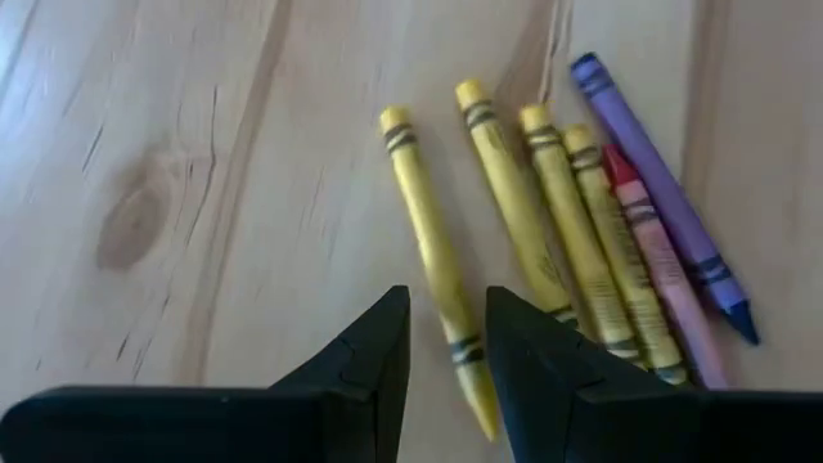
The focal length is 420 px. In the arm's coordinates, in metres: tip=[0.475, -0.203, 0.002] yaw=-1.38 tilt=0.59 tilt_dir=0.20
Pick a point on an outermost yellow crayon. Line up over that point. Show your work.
Outermost yellow crayon: pixel (436, 263)
Spot straight below the gripper: (452, 307)
Offset right in the image ≈ -0.004 m
Offset up in the image ≈ 0.011 m
Image right, in the arm's axes = (cos(yaw), sin(yaw)) = (cos(-1.38), sin(-1.38)) = (0.190, -0.982)
Image up, in the arm's axes = (-sin(yaw), cos(yaw)) = (0.982, 0.190)
Move = offset right × image right + offset up × image up = -0.004 × (0.190, -0.982) + 0.011 × (0.982, 0.190) = (0.010, 0.006) m
New position = tip + move = (0.475, -0.203) + (0.010, 0.006) = (0.485, -0.197) m
Distance to move = √(0.010² + 0.006²) = 0.012 m
Lined up before the move (within 0.02 m)? 0.012 < 0.02, so yes
